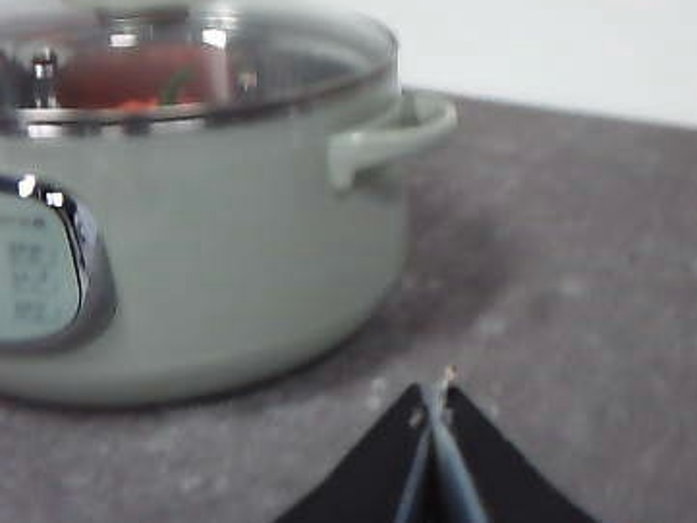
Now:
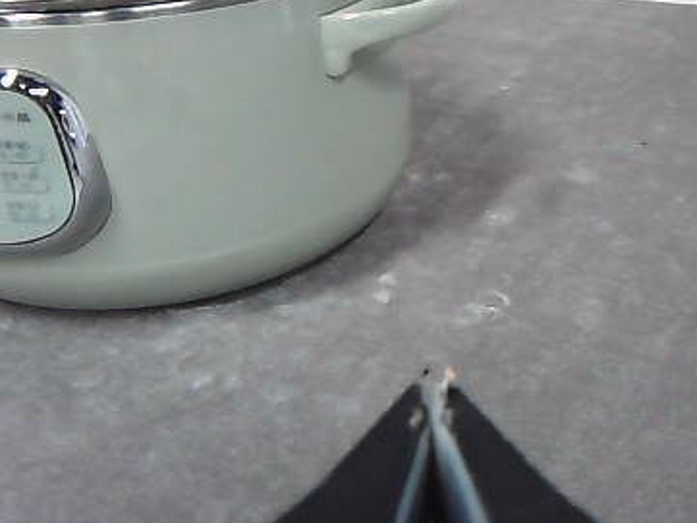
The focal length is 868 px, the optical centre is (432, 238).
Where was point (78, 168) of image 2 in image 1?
[86, 272]
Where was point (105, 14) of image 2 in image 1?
[123, 128]
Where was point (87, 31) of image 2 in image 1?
[105, 143]
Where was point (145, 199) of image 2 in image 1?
[149, 302]
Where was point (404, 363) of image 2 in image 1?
hidden
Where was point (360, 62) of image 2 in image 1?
[363, 180]
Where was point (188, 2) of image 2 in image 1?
[204, 120]
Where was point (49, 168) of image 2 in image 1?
[59, 271]
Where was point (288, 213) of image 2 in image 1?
[286, 318]
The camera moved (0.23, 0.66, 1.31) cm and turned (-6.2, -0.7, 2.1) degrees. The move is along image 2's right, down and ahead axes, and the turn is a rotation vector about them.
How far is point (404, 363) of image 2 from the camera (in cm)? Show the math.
In image 1: hidden, so can't triangulate
Depth by eye ≈ 34.4 cm
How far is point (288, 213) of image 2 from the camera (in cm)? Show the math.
In image 1: (286, 318)
Lens distortion: small
Corrected for the turn = (286, 318) rotated by (6.2, 0.7, -2.1) degrees = (299, 229)
Disparity in y = 229 − 213 = 16 px
Pixels from centre = 229 − 238 = -9 px
Depth = (focal length × move down − pixels from centre × move ahead) ÷ disparity = (868 × 0.66 − (-9) × 1.31) ÷ 16 = (572.88 − (-11.79)) ÷ 16 = 584.67 ÷ 16 = 36.5 cm
